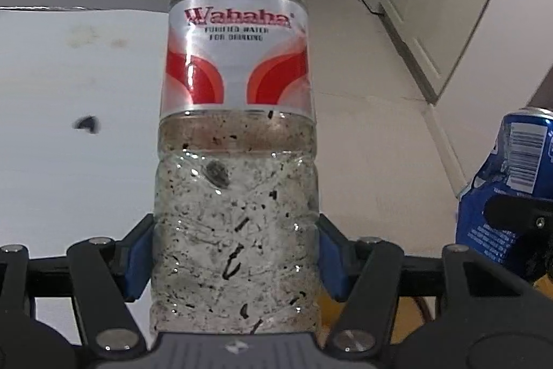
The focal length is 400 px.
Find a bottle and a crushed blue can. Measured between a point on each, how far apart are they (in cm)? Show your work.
Bottle: at (235, 238), depth ~ 11.5 cm
Crushed blue can: at (542, 155), depth ~ 15.9 cm
Offset in the image plane ~ 15.6 cm
Depth offset = 15.9 - 11.5 = 4.4 cm
Straight-line distance = sqrt(offset in the image plane**2 + depth offset**2) = sqrt(15.6**2 + 4.4**2) = 16.2 cm
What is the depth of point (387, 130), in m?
1.616
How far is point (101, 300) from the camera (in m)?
0.073
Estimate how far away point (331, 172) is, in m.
1.423
